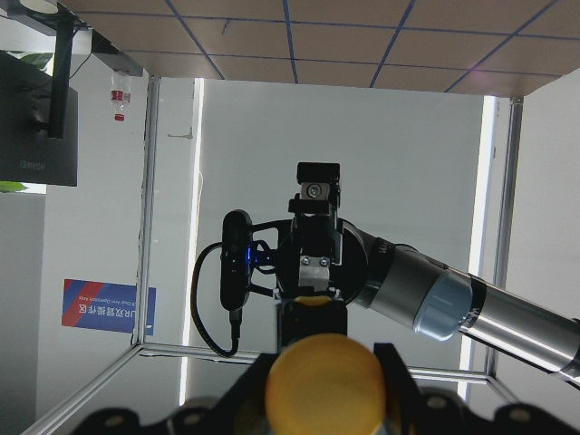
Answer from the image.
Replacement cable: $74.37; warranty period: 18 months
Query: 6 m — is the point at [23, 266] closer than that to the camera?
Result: Yes
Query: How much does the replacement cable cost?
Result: The replacement cable costs $74.37.
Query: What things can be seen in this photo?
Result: Robot arm, monitor, plastic bottle, sign, metal frame, round object
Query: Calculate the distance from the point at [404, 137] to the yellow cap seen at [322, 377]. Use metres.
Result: 2.27
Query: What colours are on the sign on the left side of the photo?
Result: Blue and red
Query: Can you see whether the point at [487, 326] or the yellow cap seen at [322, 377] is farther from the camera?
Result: point at [487, 326]
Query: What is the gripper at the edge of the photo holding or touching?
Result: It seems to be holding a round, yellow-orange object.
